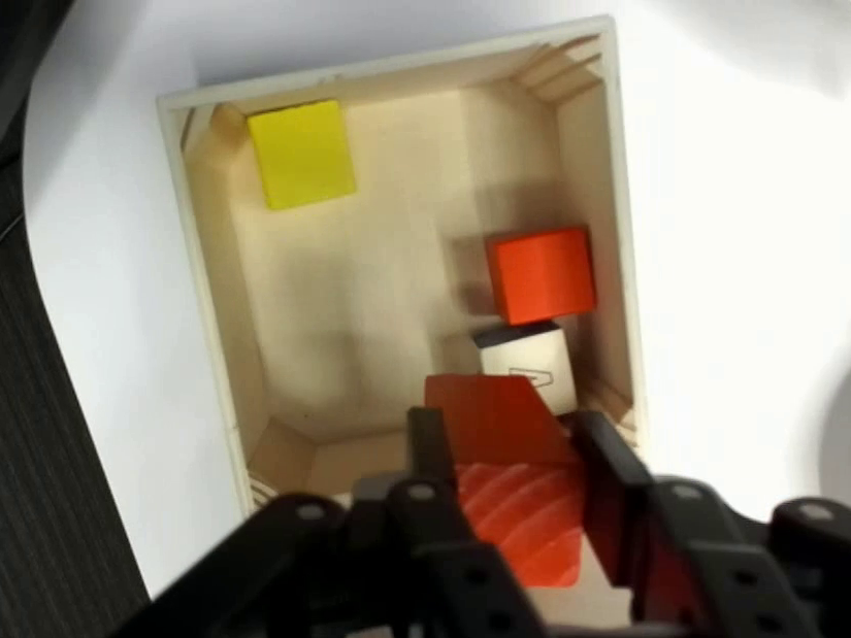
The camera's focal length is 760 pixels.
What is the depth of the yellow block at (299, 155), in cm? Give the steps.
True span ~ 3.1 cm
Endpoints: (257, 164), (348, 145)
Apparent span = sqrt((348 - 257)**2 + (164 - 145)**2) = 93 px
Distance = focal length * true span / apparent span = 760 * 3.1 / 93 = 25.3 cm
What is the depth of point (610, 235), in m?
0.234
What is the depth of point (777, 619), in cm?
8.9
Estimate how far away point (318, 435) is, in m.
0.300
